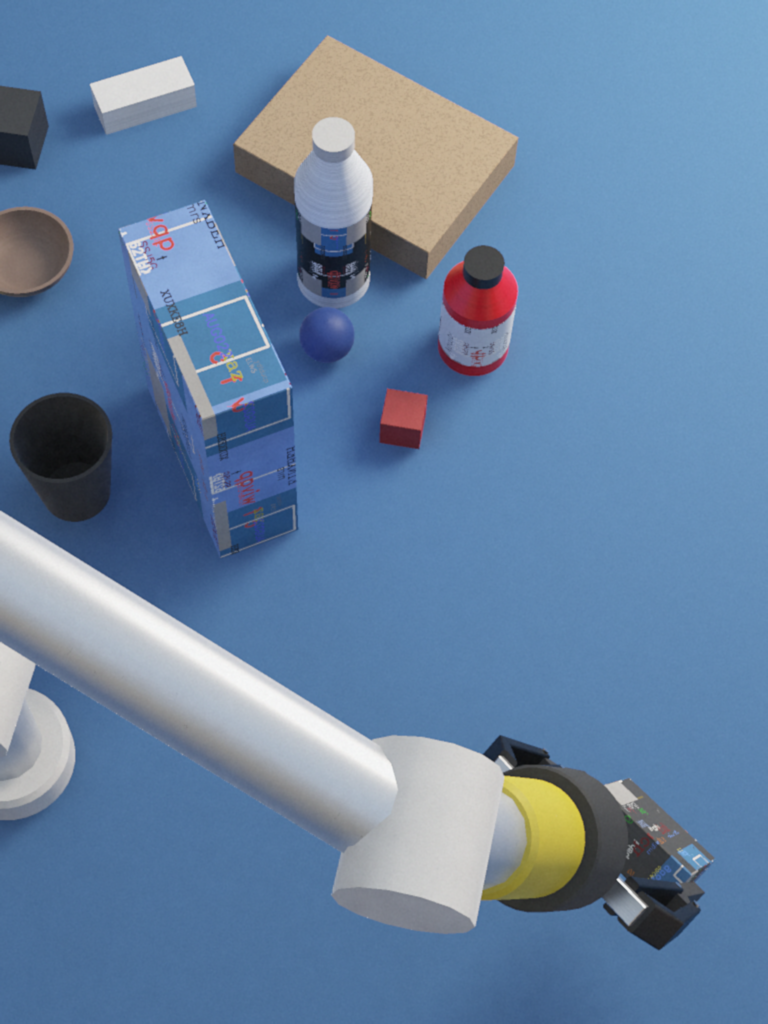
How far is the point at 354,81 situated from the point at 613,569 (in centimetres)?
46.2

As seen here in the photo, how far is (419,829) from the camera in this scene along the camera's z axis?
2.629 ft

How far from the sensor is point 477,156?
1.439 m

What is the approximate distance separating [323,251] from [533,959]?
536 mm

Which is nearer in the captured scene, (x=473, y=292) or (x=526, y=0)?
(x=473, y=292)

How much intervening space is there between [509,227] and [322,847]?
533 mm

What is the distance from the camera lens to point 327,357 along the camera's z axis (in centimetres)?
137.2

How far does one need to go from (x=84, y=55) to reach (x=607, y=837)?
0.882 m

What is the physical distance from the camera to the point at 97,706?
4.168ft

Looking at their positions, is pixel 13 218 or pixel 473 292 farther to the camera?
pixel 13 218

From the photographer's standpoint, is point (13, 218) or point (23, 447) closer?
point (23, 447)

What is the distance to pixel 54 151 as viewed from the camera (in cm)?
147.8

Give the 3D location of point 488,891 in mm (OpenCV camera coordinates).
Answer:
(52, 188, 888)

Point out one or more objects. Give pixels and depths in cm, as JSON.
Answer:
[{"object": "bowl", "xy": [32, 251], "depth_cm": 143.0}, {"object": "block", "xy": [143, 95], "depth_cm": 147.0}]

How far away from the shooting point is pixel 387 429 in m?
1.346

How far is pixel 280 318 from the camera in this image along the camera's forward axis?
141.4 centimetres

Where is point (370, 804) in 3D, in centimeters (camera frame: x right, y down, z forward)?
(-0.6, 13.1, 80.7)

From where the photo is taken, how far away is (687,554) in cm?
133.3
